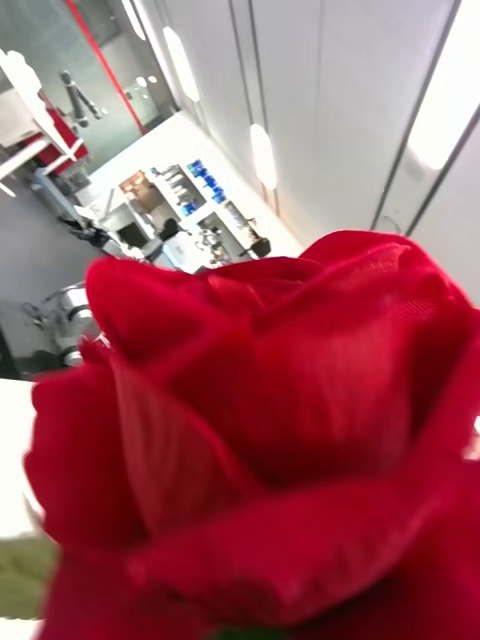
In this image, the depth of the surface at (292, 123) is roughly 4.06 m.
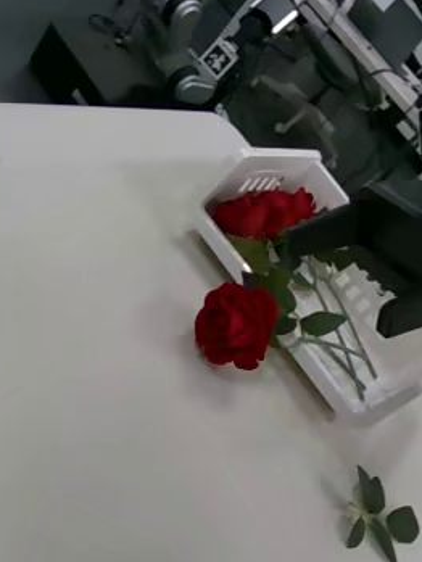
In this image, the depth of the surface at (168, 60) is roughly 2.31 m.
